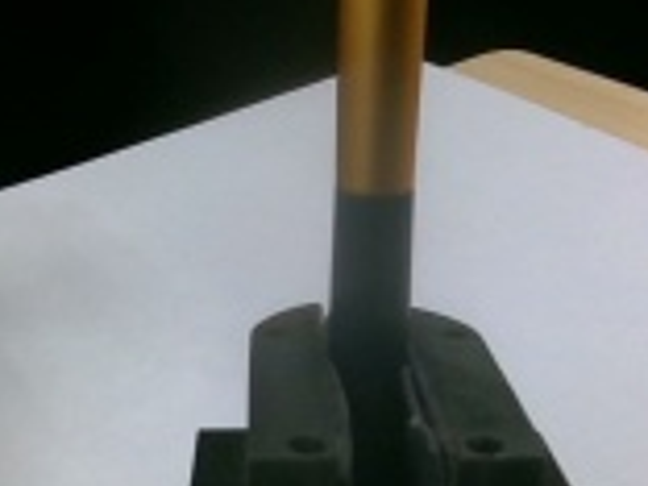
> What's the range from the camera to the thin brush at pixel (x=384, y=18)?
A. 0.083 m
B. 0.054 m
A
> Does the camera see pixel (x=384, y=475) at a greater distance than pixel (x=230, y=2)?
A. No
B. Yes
A
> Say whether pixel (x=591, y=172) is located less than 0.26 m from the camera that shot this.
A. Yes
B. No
B
